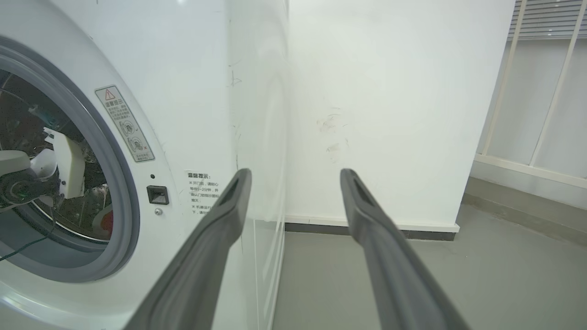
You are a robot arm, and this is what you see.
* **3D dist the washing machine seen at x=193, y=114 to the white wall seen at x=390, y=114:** 74.6 centimetres
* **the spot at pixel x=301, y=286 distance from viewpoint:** 73.0 centimetres
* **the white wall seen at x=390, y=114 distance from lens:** 79.8 centimetres
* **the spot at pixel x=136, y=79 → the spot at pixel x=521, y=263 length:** 125.4 centimetres
